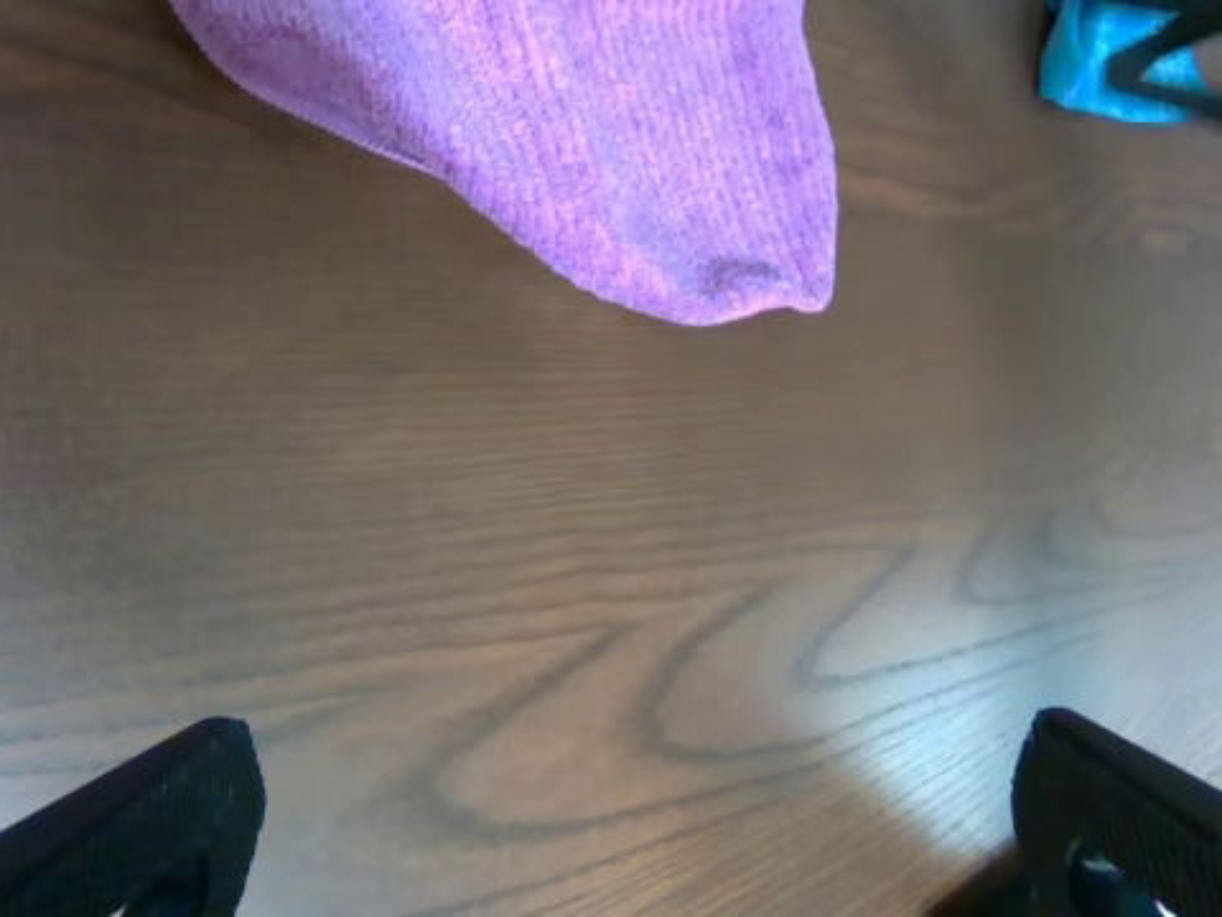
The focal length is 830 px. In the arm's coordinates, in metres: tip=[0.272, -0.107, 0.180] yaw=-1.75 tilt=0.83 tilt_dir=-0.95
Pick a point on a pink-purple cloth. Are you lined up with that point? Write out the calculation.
Pink-purple cloth: at (612, 118)
Spot straight below the gripper: (235, 622)
Gap right in the image ≈ 0.132 m
Gap up in the image ≈ 0.197 m
Image right, in the arm's axes = (cos(yaw), sin(yaw)) = (cos(-1.75), sin(-1.75)) = (-0.178, -0.984)
Image up, in the arm's axes = (-sin(yaw), cos(yaw)) = (0.984, -0.178)
Move = gap right × image right + gap up × image up = 0.132 × (-0.178, -0.984) + 0.197 × (0.984, -0.178) = (0.170, -0.165) m
New position = tip + move = (0.272, -0.107) + (0.170, -0.165) = (0.442, -0.272) m
Distance to move = √(0.170² + (-0.165)²) = 0.237 m
Lined up (within 0.02 m)? 0.237 ≥ 0.02, so no
